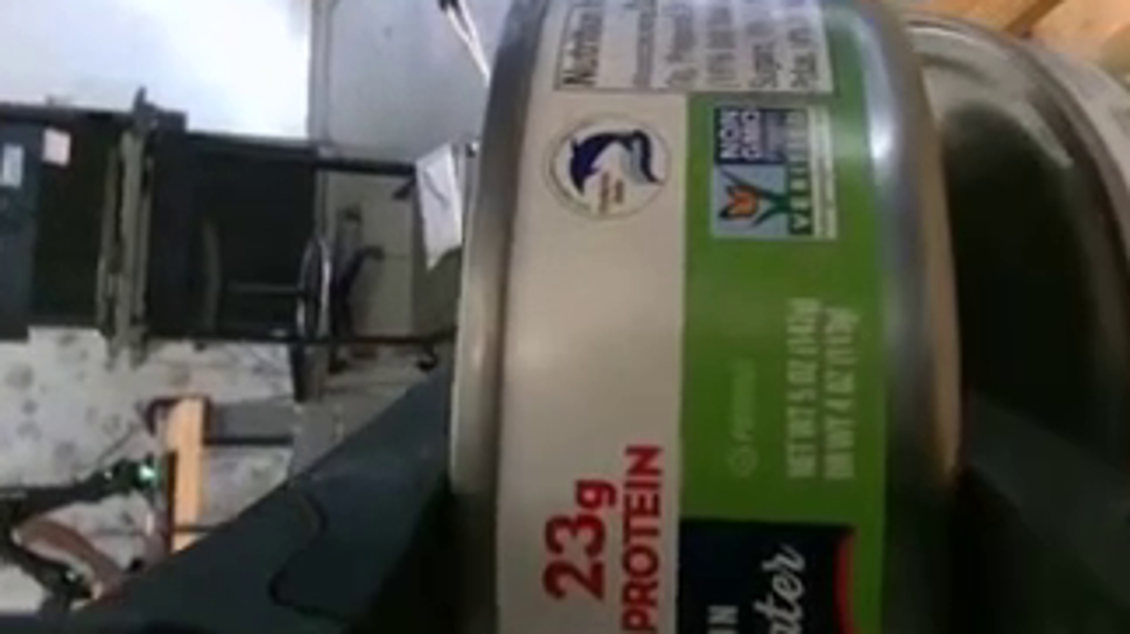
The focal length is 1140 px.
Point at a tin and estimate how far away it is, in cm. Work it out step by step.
Position in the image: (701, 411)
Opposite edges: (456, 388), (953, 388)
Span in the image = 953 - 456 = 497 px
Actual span ≈ 3.5 cm
Distance from the camera = focal length · actual span / span in the image = 1140 · 3.5 / 497 = 8.0 cm
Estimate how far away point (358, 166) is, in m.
3.47
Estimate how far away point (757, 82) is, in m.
0.09
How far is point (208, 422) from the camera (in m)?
2.83
